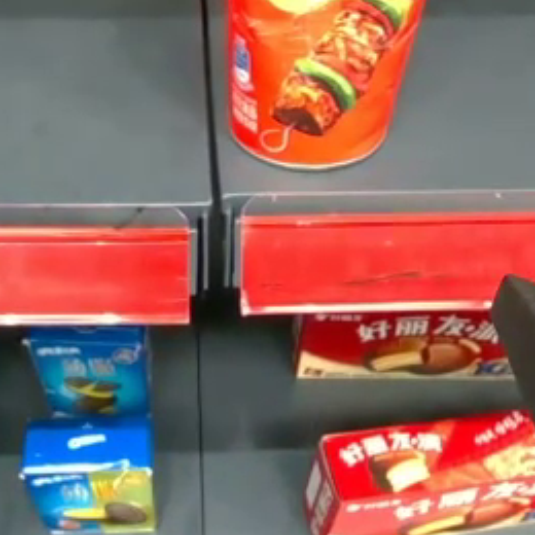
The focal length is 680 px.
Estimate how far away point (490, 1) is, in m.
0.352
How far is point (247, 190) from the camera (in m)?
0.266
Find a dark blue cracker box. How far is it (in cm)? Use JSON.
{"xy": [93, 367], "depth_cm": 58.7}
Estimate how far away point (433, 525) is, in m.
0.566
